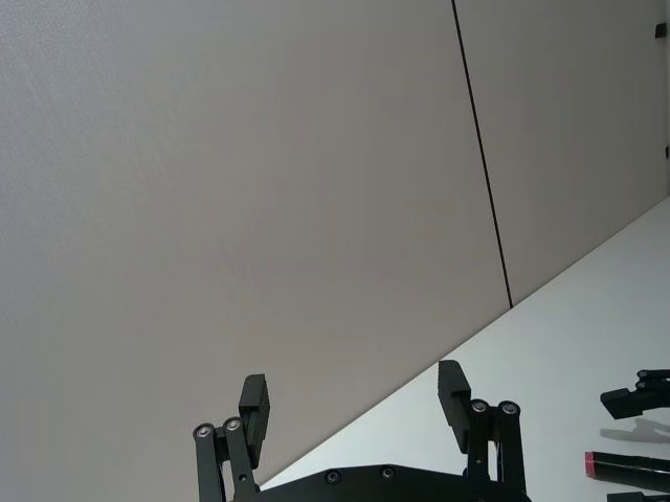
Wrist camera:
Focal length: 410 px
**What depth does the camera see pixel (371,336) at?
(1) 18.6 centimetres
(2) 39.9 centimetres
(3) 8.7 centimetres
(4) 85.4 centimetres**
2

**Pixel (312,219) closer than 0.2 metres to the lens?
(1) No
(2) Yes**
1

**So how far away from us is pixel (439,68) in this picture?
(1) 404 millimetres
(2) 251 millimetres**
1

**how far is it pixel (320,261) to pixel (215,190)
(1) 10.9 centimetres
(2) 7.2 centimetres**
1

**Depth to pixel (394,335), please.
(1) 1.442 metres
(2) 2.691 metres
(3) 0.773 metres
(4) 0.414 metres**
4

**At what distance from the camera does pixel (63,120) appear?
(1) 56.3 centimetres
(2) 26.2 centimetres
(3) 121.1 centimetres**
2

